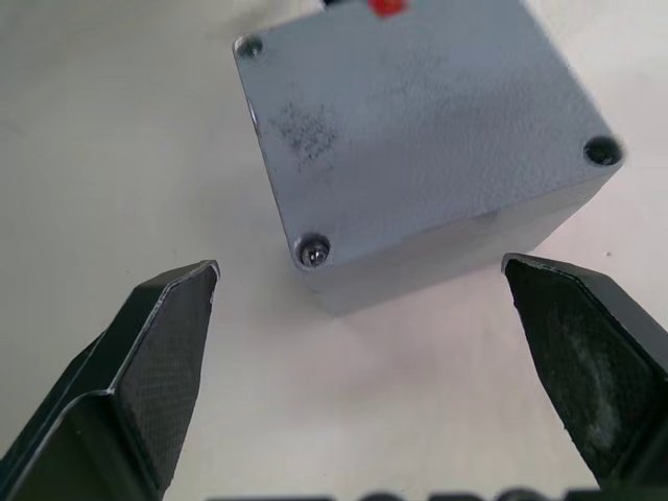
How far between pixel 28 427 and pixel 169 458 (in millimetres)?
25

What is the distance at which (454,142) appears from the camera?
89 millimetres

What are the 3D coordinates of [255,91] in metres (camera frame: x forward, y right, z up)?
(0.105, -0.020, 0.040)

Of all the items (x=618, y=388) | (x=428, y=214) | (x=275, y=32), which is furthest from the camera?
(x=275, y=32)

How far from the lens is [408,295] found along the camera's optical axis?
130mm

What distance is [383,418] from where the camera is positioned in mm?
120

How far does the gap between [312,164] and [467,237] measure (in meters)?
0.039

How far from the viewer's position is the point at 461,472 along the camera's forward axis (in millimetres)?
110

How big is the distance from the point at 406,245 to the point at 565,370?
3.9cm

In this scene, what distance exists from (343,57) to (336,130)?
0.073ft

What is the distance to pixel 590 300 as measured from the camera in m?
0.070

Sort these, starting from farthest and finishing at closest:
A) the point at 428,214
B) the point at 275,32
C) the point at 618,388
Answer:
the point at 275,32 > the point at 428,214 > the point at 618,388

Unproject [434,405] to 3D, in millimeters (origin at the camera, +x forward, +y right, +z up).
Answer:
(118, 29, -46)

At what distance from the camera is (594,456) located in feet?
0.226

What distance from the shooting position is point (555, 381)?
0.263ft

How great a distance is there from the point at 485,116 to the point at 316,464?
0.340 feet

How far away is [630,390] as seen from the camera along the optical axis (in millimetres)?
61

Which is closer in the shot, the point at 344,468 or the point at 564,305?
the point at 564,305

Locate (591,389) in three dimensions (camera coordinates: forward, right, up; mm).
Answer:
(69, 44, -24)

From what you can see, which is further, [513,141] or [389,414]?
[389,414]

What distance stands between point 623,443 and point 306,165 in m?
0.078

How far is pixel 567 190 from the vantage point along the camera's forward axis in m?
0.082

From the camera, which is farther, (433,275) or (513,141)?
(433,275)
